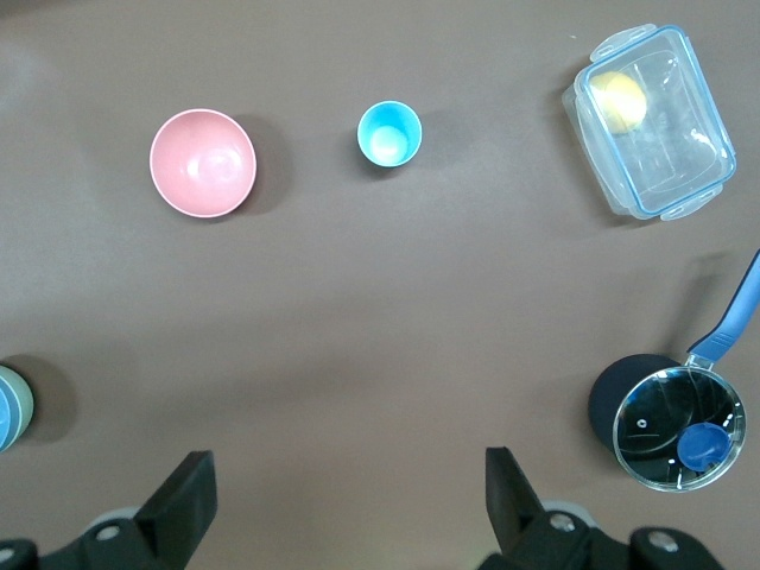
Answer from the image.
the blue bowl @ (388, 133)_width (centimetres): 8.0
